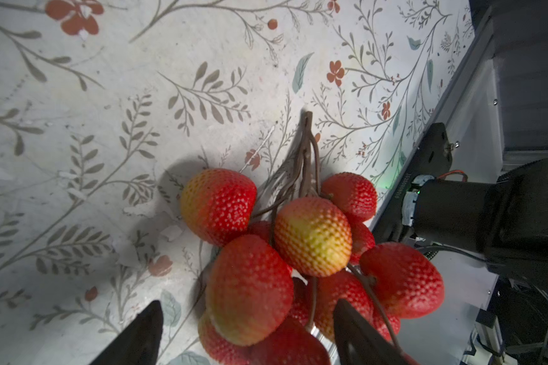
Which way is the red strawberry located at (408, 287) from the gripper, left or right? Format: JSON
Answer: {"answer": "right"}
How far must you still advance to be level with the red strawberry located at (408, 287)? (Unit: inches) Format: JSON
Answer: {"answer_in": 0.4}
